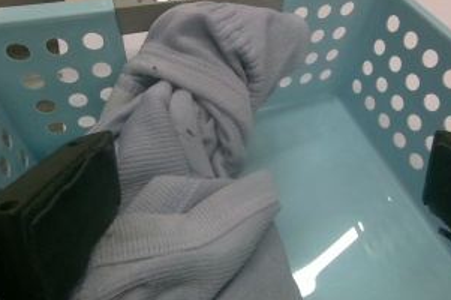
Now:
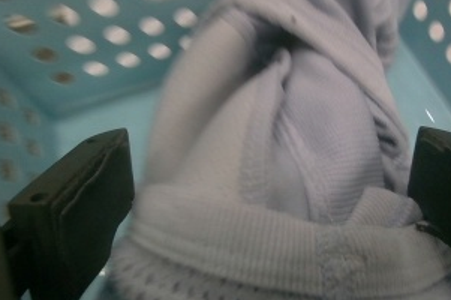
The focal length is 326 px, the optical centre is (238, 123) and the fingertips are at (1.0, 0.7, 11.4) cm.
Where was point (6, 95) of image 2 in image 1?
[8, 136]
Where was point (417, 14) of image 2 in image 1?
[366, 71]
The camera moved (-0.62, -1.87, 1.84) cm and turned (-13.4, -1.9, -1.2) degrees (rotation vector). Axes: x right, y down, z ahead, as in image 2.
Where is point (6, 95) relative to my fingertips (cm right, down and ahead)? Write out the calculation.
Same point in image 1: (8, 136)
Lens distortion: small
Without the rotation = (8, 136) rotated by (13.4, 1.9, 1.2) degrees = (20, 55)
Disparity in y = 55 − 95 = -40 px
Pixels from centre = 55 − 123 = -68 px
Depth = (focal length × move down − pixels from centre × move ahead) ÷ disparity = (326 × (-1.87) − (-68) × 1.84) ÷ (-40) = (-609.62 − (-125.12)) ÷ (-40) = -484.5 ÷ (-40) = 12.1 cm
Right of the camera = (x − centre x) × depth ÷ focal length = (6 − 238) × 12.1 ÷ 326 = -8.6 cm
Down from the camera = (y − centre y) × depth ÷ focal length = (95 − 123) × 12.1 ÷ 326 = -1.0 cm
Offset = (right, down, depth) − fingertips = (-8.6, -1.0, 12.1) − (1.0, 0.7, 11.4) = (-9.6, -1.7, 0.7) cm
Between the fingers? no
